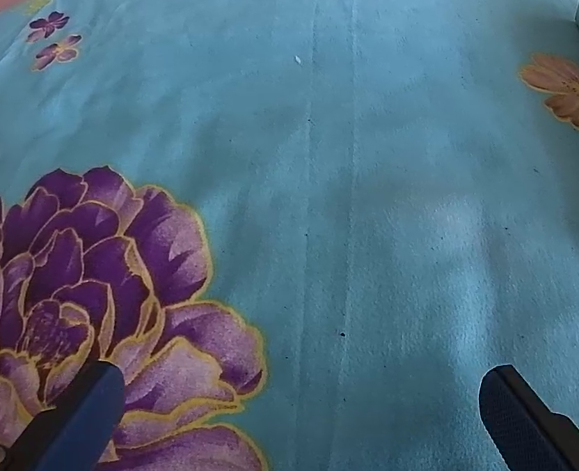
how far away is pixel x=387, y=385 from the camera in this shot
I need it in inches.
4.9
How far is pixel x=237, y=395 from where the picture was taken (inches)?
5.0
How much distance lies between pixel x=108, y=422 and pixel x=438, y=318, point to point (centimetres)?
10.5
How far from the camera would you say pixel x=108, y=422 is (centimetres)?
9.4
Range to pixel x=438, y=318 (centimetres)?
13.4
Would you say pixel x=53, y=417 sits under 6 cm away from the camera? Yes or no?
no
